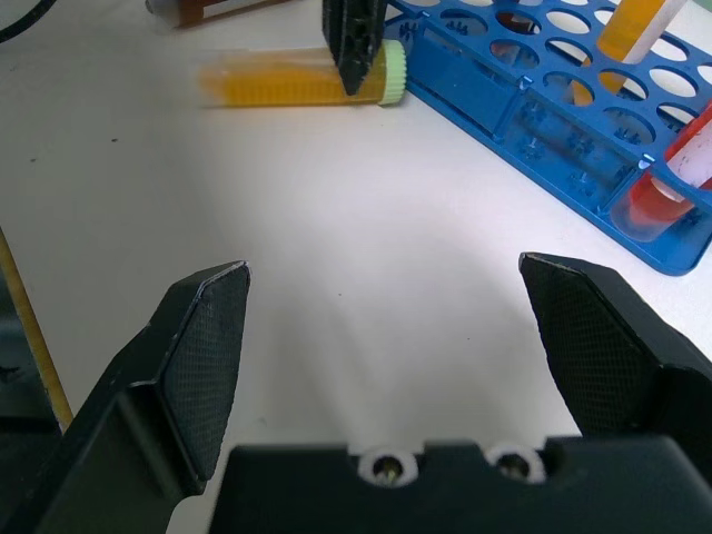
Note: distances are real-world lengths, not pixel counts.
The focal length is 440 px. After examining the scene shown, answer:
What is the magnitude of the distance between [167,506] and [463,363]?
133 millimetres

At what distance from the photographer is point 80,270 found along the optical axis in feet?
0.57

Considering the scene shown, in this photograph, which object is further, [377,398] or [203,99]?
[203,99]

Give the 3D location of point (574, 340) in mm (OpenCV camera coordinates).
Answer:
(41, 14, 81)

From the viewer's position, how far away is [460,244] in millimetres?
212

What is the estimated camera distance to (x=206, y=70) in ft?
0.73

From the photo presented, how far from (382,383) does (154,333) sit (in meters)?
0.11

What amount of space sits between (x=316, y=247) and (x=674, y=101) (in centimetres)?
20.7

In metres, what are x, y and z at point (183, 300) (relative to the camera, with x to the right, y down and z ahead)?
(-0.029, 0.006, 0.075)

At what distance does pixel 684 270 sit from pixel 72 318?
0.28 m

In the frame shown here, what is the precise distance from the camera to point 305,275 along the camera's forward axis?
189 mm

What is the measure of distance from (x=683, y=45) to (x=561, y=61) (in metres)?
0.09

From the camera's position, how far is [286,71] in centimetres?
23.0

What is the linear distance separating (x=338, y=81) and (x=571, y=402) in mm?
206

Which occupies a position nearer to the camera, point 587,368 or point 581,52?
point 587,368

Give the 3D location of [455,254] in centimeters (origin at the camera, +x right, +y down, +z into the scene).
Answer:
(4.9, -0.6, 20.8)

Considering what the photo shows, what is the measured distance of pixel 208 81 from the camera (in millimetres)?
224

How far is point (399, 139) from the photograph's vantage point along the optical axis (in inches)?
9.68

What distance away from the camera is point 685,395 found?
60 millimetres

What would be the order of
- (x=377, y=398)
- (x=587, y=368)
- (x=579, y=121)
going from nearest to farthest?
(x=587, y=368) < (x=377, y=398) < (x=579, y=121)

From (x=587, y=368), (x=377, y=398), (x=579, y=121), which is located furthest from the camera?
(x=579, y=121)

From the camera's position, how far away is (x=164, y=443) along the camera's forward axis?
64 mm

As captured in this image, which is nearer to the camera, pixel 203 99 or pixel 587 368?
pixel 587 368
